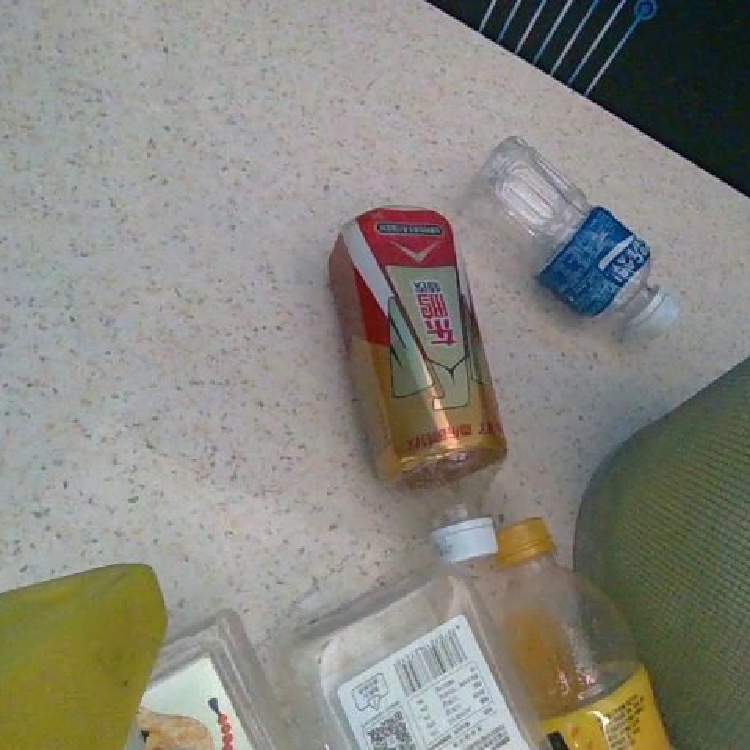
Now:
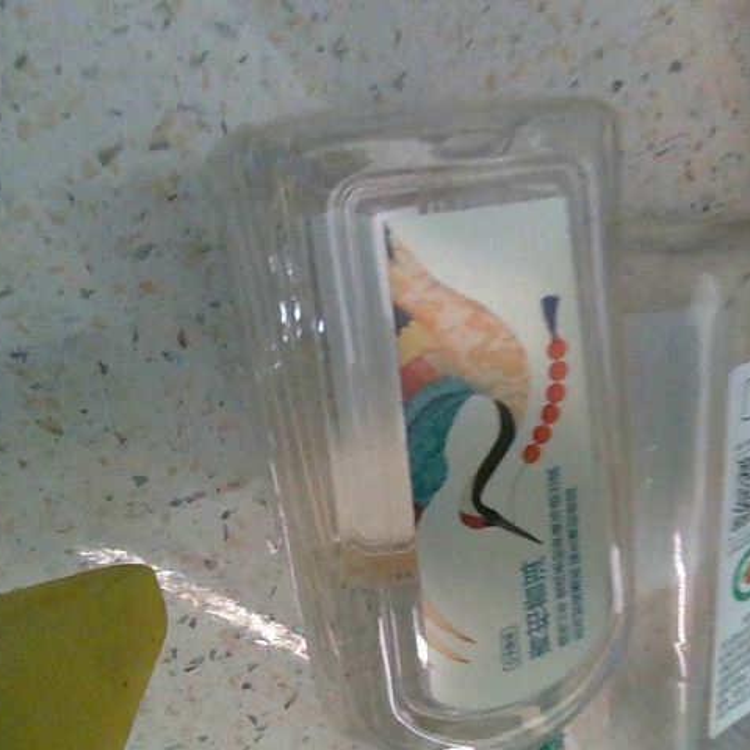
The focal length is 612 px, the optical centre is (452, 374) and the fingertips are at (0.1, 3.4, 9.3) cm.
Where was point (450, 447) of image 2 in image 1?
out of view
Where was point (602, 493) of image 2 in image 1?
out of view
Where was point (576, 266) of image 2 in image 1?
[223, 681]
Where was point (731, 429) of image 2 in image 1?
[352, 718]
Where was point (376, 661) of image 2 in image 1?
out of view
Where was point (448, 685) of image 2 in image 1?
out of view
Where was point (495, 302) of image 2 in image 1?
[186, 711]
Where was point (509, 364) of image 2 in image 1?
[199, 734]
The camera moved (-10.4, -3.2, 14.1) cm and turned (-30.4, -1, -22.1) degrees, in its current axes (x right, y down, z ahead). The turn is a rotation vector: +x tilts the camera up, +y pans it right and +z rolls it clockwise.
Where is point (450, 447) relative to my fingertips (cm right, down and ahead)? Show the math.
In image 1: out of view, so can't triangulate
Depth ≈ 8.1 cm
Right of the camera = (x − centre x) × depth ÷ focal length = (450 − 452) × 8.1 ÷ 612 = 0.0 cm
Down from the camera = (y − centre y) × depth ÷ focal length = (447 − 374) × 8.1 ÷ 612 = 1.0 cm
Offset = (right, down, depth) − fingertips = (0.0, 1.0, 8.1) − (0.1, 3.4, 9.3) = (-0.1, -2.4, -1.2) cm
Would closing now pinch that exact spot? no
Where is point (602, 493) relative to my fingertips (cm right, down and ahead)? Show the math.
In image 1: out of view, so can't triangulate
Depth ≈ 9.5 cm
Right of the camera = (x − centre x) × depth ÷ focal length = (602 − 452) × 9.5 ÷ 612 = 2.3 cm
Down from the camera = (y − centre y) × depth ÷ focal length = (493 − 374) × 9.5 ÷ 612 = 1.8 cm
Offset = (right, down, depth) − fingertips = (2.3, 1.8, 9.5) − (0.1, 3.4, 9.3) = (2.2, -1.6, 0.2) cm
Would closing now pinch that exact spot? maybe
